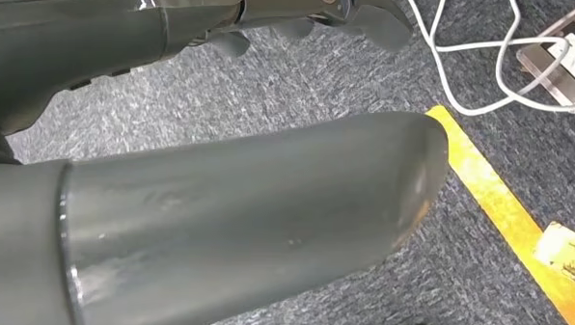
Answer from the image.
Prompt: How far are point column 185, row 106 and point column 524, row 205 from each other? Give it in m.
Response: 0.625 metres

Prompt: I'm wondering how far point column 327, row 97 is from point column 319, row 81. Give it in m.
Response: 0.034 metres

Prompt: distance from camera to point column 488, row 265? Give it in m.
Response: 0.562 metres

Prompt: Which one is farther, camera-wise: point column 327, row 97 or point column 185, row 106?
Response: Point column 185, row 106

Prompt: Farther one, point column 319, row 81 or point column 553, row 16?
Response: Point column 319, row 81

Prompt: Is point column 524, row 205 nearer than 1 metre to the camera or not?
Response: Yep

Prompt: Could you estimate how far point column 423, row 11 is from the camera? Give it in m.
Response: 0.644 metres

